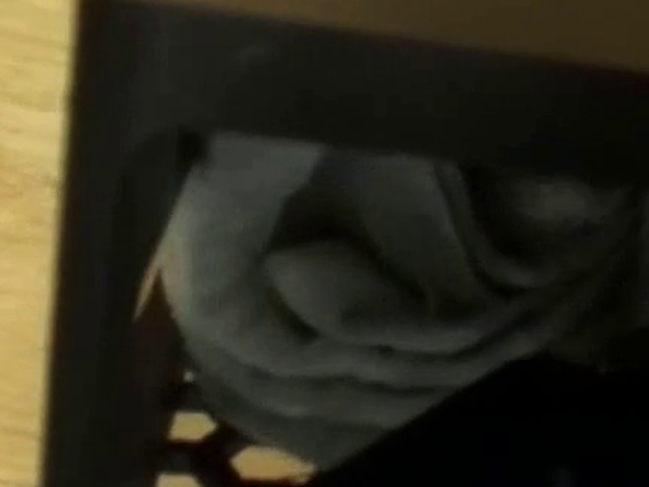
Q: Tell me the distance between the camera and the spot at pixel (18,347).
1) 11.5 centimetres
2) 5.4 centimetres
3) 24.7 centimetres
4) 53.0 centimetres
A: 3)
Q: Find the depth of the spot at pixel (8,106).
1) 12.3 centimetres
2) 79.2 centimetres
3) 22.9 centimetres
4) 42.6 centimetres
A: 3)
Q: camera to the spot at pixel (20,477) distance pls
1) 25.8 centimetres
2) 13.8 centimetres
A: 1)
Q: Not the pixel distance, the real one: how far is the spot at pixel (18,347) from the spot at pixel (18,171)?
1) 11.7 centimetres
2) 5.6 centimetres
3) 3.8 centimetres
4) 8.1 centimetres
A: 3)
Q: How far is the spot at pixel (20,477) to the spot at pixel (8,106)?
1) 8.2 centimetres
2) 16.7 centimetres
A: 1)
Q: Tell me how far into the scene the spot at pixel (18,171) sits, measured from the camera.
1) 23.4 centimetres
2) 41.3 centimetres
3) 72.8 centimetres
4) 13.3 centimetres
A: 1)
